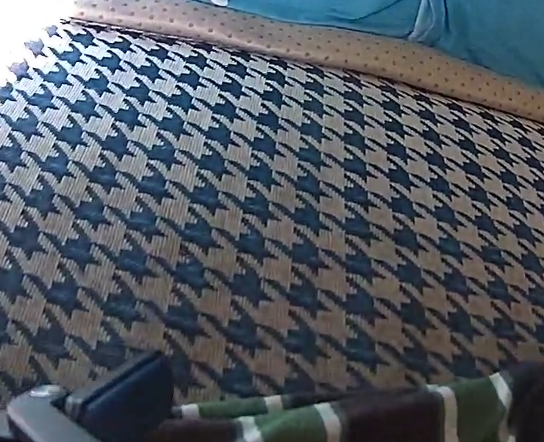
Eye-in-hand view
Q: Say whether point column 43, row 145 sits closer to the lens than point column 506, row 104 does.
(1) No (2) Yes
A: (2)
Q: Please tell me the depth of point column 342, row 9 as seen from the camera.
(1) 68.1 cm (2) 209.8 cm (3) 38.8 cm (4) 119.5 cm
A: (3)
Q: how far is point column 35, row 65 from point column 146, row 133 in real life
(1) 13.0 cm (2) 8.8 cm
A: (2)
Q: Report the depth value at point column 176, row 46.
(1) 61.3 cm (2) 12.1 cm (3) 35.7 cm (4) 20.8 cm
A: (3)
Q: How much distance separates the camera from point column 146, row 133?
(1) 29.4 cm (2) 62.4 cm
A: (1)
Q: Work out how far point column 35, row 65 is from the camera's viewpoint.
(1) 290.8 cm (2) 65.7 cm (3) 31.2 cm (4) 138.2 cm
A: (3)
